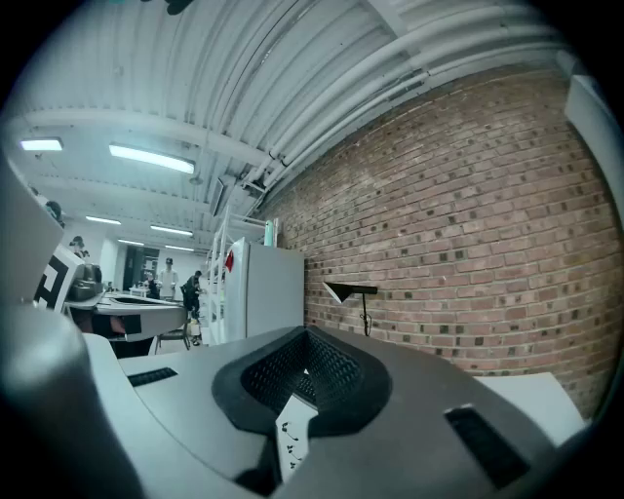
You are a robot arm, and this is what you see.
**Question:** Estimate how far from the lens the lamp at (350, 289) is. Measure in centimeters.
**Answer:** 76.6 cm

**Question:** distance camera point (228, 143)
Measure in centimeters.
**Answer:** 131.6 cm

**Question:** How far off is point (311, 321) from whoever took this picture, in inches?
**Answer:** 46.0 in

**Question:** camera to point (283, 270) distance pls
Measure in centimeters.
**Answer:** 109.6 cm

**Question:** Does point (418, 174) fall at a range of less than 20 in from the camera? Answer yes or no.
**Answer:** No

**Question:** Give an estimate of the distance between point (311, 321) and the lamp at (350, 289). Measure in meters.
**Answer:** 0.589 m

